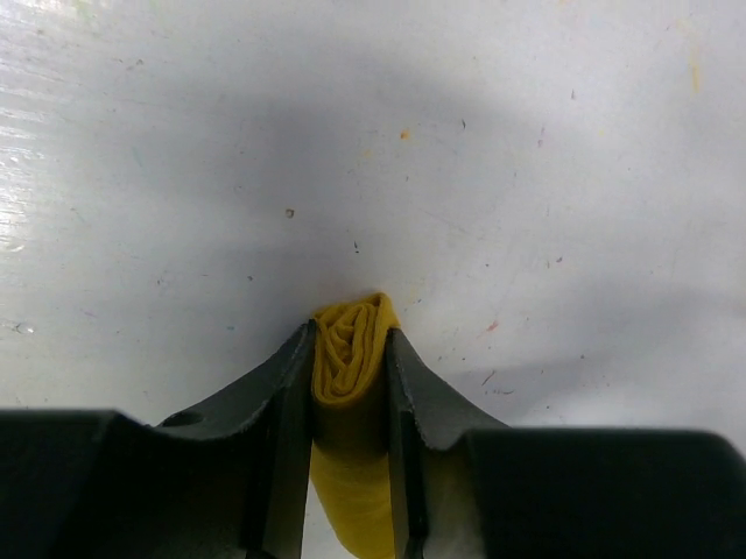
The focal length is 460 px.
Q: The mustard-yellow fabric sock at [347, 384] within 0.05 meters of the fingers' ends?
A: yes
